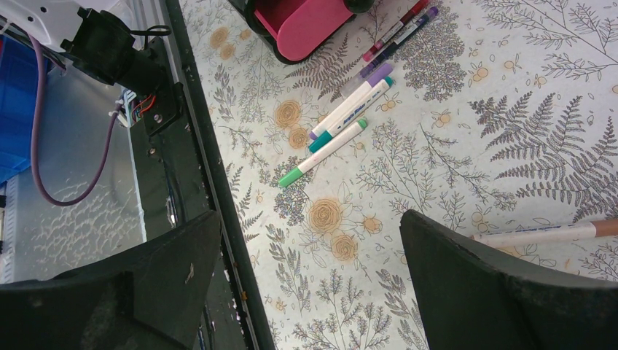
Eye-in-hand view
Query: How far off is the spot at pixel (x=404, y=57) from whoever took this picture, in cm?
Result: 36.5
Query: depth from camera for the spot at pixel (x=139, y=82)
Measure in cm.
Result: 50.0
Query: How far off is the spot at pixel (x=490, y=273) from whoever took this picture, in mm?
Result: 76
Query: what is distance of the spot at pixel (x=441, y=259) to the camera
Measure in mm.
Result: 103
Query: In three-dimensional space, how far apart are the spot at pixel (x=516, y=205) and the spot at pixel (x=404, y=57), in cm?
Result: 20.0
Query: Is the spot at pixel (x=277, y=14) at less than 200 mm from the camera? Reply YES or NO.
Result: NO
